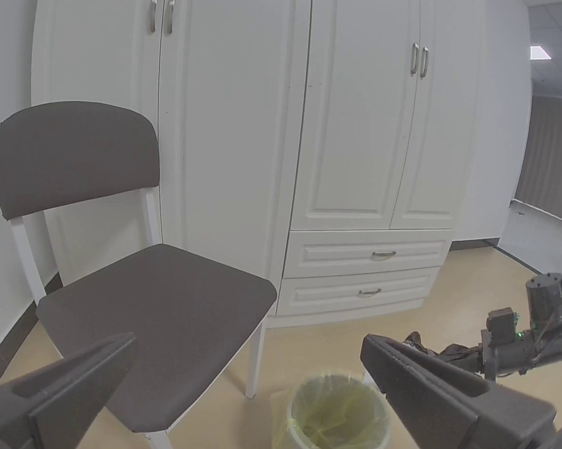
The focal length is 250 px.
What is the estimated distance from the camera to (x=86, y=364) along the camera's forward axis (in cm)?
5.6

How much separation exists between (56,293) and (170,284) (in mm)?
244

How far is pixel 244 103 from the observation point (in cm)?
61.7

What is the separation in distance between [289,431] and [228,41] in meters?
0.907

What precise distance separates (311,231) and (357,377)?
45.7 centimetres

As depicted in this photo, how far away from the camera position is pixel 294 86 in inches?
24.86

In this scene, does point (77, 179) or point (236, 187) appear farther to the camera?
point (236, 187)

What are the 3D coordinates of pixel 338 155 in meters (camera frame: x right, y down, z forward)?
(0.180, -0.212, 0.747)

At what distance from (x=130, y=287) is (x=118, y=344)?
17.51 inches

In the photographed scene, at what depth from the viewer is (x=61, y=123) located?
1.092 feet

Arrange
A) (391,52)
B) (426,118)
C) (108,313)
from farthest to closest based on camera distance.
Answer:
(426,118) > (391,52) > (108,313)

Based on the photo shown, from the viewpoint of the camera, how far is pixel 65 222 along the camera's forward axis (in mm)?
589

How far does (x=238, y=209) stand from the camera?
731 mm

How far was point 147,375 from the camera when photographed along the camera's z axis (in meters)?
0.276

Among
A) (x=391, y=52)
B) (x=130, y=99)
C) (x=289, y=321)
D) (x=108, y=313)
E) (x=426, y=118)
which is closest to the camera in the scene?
(x=108, y=313)

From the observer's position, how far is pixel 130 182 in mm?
510

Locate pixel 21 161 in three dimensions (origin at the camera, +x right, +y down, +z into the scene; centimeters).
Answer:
(-43.7, -10.7, 27.4)

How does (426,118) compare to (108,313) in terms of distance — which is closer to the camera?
(108,313)

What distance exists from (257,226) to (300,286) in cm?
30.3

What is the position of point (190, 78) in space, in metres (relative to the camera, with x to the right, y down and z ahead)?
(-0.228, -0.382, 0.553)

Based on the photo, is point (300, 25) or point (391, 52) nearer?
point (300, 25)

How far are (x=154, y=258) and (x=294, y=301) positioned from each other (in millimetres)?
566

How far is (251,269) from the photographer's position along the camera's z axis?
82.8 centimetres
